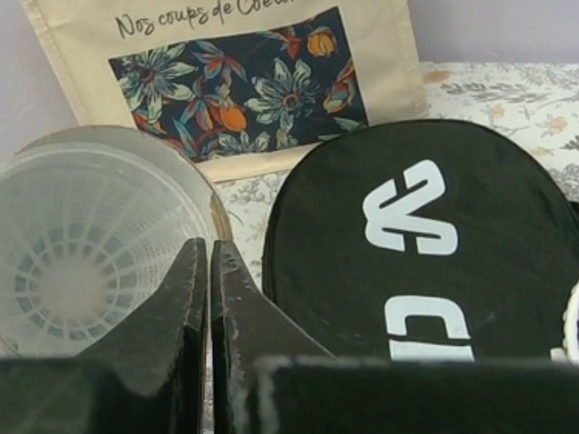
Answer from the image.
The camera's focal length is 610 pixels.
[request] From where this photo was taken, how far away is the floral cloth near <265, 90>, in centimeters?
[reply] Around 56.5 centimeters
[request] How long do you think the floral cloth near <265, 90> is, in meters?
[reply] Around 0.226 meters
